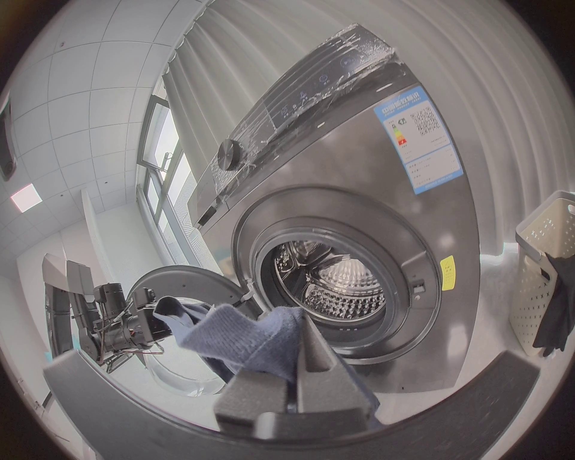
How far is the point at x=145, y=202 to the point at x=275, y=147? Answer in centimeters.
422.2 cm
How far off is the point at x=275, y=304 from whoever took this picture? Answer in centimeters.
40.0 cm
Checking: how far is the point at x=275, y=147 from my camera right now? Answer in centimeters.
21.3 cm
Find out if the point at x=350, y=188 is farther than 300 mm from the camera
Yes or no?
no
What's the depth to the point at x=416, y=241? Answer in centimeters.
16.7 cm
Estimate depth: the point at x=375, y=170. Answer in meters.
0.163 m
